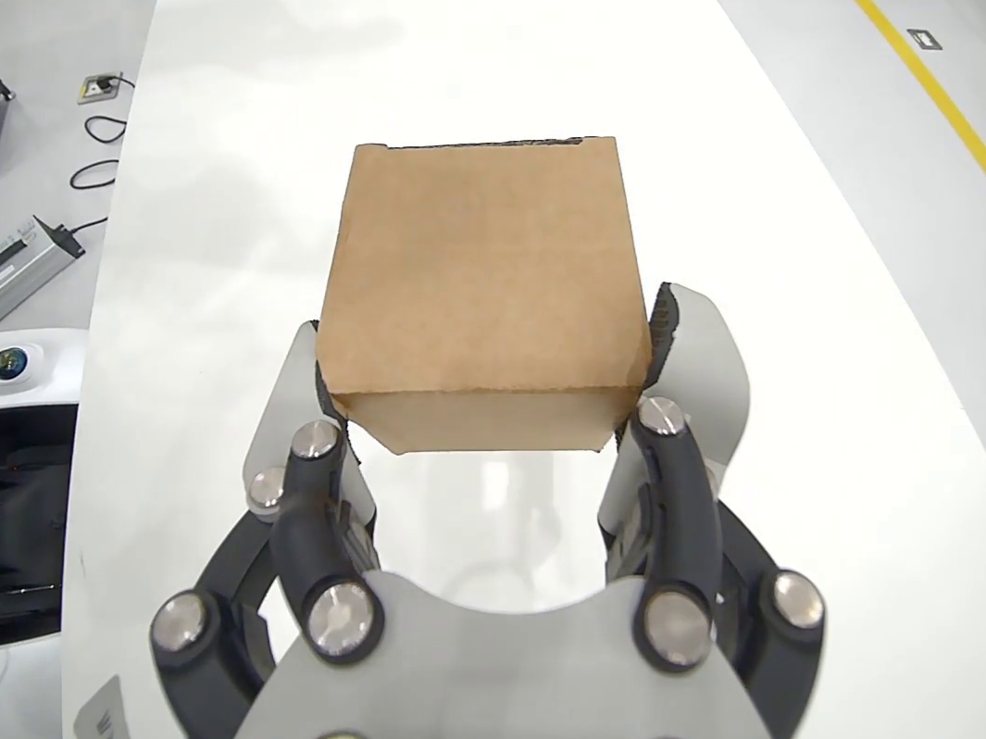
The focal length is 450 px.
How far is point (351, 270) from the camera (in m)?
0.11
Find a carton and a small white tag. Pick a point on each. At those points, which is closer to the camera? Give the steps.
Carton: pixel (482, 264), depth: about 11.2 cm
Small white tag: pixel (107, 722), depth: about 20.5 cm
Compare the depths: 11.2 < 20.5
Answer: carton
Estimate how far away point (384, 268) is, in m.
0.11
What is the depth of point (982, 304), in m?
1.13
